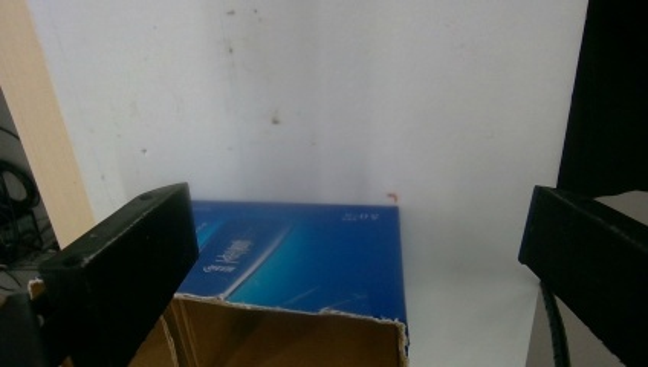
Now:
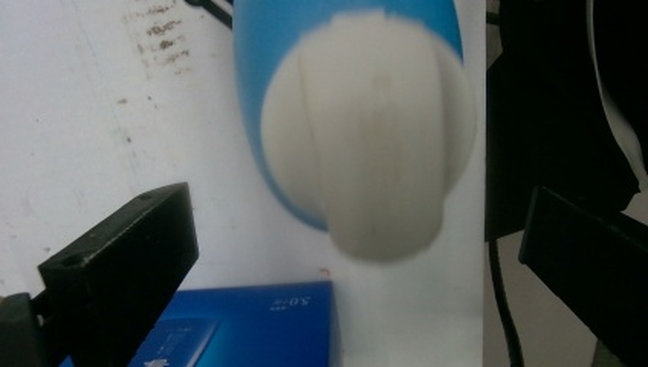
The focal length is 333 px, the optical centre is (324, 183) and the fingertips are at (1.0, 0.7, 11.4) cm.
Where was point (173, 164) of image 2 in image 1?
[267, 77]
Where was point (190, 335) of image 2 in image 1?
[268, 229]
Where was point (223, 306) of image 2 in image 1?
[296, 214]
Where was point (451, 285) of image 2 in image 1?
[512, 230]
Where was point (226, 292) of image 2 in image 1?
[297, 206]
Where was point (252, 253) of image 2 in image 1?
[327, 170]
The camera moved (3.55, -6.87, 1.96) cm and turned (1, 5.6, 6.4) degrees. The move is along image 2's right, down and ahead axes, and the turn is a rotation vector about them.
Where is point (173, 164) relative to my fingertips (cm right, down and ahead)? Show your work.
Match in image 1: (267, 77)
Lens distortion: small
Corrected for the turn = (267, 77) rotated by (-1, -5.6, -6.4) degrees = (222, 90)
Shift in y = 90 - 164 = -74 px
Pixels from centre = 90 - 183 = -93 px
Depth = (focal length · move down - pixels from centre · move ahead) / shift = (333 · (-6.87) - (-93) · 1.96) / (-74) = (-2287.71 - (-182.28)) / (-74) = -2105.43 / (-74) = 28.5 cm
Right of the camera = (x - centre x) · depth / focal length = (173 - 324) · 28.5 / 333 = -12.9 cm
Down from the camera = (y - centre y) · depth / focal length = (164 - 183) · 28.5 / 333 = -1.6 cm
Offset = (right, down, depth) - fingertips = (-12.9, -1.6, 28.5) - (1.0, 0.7, 11.4) = (-13.9, -2.3, 17.1) cm
Between the fingers? no
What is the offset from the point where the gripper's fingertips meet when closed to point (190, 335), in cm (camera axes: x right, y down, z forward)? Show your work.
Match in image 1: (268, 229)
Lens distortion: small
Corrected for the turn = (268, 229) rotated by (-1, -5.6, -6.4) degrees = (240, 244)
Shift in y = 244 - 335 = -91 px
Pixels from centre = 244 - 183 = 61 px
Depth = (focal length · move down - pixels from centre · move ahead) / shift = (333 · (-6.87) - 61 · 1.96) / (-91) = (-2287.71 - 119.56) / (-91) = -2407.27 / (-91) = 26.5 cm
Right of the camera ≈ -10.8 cm
Down from the camera ≈ 12.2 cm
Offset = (right, down, depth) - fingertips = (-10.8, 12.2, 26.5) - (1.0, 0.7, 11.4) = (-11.8, 11.5, 15.1) cm
Between the fingers? no
